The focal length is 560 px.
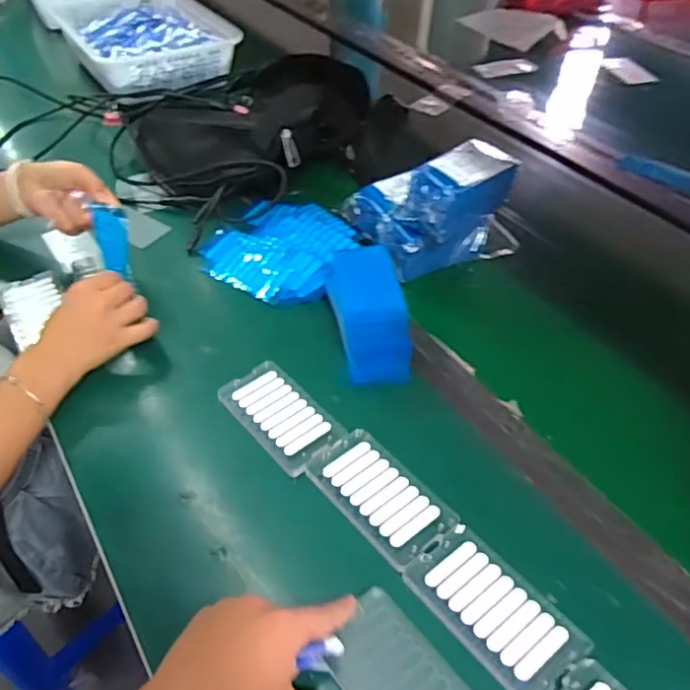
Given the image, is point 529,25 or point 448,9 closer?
point 529,25

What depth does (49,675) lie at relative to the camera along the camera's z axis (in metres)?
0.89

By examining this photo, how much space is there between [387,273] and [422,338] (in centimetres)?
7.9

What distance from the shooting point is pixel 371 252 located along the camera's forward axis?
62.0cm

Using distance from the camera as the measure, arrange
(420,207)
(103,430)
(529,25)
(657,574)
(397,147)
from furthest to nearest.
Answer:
(529,25) → (397,147) → (420,207) → (103,430) → (657,574)

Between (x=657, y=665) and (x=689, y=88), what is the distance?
2.02 m

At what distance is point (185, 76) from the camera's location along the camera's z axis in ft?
3.35

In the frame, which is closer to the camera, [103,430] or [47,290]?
[103,430]

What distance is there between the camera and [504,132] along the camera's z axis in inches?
37.59

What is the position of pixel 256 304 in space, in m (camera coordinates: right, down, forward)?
(-0.103, -0.043, 0.647)

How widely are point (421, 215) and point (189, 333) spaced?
0.28 m

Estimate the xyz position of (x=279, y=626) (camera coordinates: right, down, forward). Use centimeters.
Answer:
(-4.1, 17.6, 32.9)

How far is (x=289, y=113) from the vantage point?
71.8cm

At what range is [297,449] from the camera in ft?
1.64

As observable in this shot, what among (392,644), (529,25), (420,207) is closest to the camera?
(392,644)

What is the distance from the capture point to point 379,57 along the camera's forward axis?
1.26m

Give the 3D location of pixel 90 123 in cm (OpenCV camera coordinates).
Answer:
(-41.2, -34.9, 91.6)

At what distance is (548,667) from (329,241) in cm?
50.9

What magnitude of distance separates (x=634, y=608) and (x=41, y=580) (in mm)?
696

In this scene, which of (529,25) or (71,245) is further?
(529,25)

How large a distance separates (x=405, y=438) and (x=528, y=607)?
175 mm

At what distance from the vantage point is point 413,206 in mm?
647

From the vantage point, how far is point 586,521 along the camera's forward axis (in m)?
0.47
